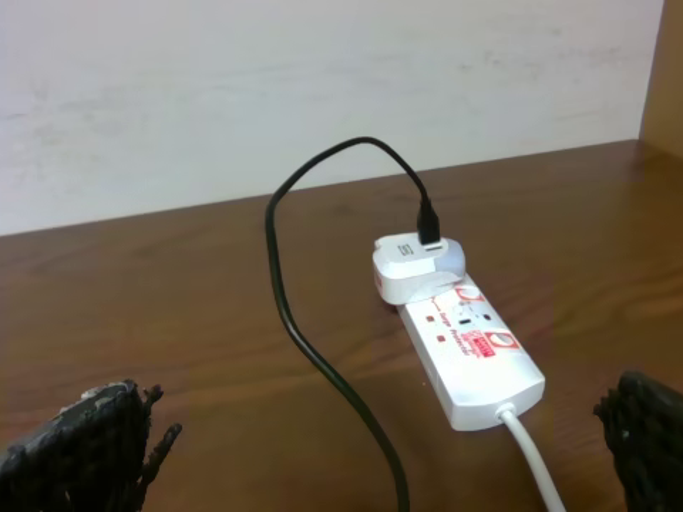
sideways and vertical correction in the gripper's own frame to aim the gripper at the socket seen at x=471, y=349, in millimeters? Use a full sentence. In gripper coordinates, pointing the fingers straight at the socket seen at x=471, y=349 calls for a shift of 69 mm to the right and 115 mm down.
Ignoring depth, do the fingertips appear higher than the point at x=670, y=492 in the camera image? Yes.
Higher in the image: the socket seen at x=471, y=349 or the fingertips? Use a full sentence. The socket seen at x=471, y=349 is higher in the image.
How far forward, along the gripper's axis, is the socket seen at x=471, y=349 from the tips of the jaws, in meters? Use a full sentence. The forward offset of the socket seen at x=471, y=349 from the gripper's fingertips along the approach axis is 0.183 m.
